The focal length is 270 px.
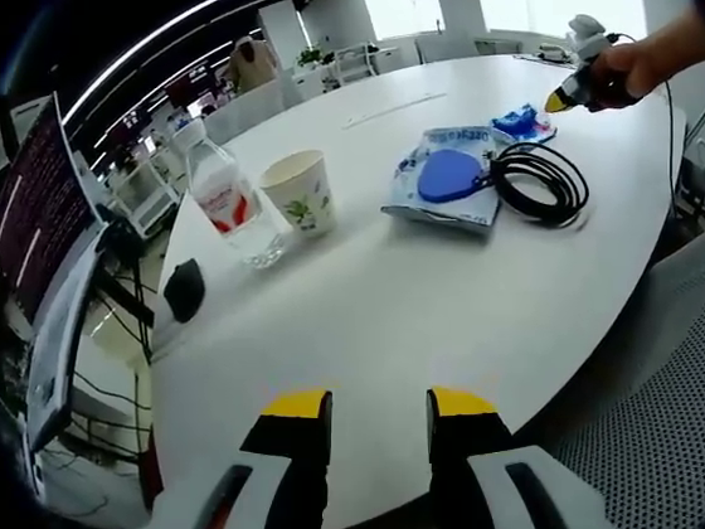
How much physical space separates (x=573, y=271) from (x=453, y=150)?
0.22m

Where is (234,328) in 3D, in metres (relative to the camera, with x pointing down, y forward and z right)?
(0.063, 0.246, -0.121)

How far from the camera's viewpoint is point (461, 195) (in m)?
0.26

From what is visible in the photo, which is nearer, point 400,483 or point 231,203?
point 400,483

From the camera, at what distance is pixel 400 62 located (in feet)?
8.99

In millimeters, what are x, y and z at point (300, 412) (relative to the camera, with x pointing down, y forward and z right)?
(56, 90, -21)

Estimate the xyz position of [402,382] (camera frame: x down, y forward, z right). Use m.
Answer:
(0.079, 0.165, 0.032)

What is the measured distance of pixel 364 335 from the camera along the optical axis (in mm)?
198

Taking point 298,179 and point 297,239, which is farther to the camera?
point 297,239

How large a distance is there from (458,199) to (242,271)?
26.0cm

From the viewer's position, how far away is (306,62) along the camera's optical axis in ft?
9.33

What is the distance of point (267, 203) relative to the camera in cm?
39.4

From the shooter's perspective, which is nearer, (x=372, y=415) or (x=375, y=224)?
(x=372, y=415)

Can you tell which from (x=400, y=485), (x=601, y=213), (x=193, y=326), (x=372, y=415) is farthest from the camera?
(x=193, y=326)

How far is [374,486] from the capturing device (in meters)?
0.12

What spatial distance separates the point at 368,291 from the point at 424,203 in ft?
0.38

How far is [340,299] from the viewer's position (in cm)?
22.8

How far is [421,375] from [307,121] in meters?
0.72

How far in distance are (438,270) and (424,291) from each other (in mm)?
24

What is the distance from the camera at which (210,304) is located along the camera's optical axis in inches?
11.16

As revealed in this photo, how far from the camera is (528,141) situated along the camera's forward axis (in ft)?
0.97

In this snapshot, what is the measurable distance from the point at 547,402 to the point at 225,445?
24.5 cm

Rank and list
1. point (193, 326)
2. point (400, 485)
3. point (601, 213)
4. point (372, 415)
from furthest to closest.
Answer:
point (193, 326)
point (601, 213)
point (372, 415)
point (400, 485)
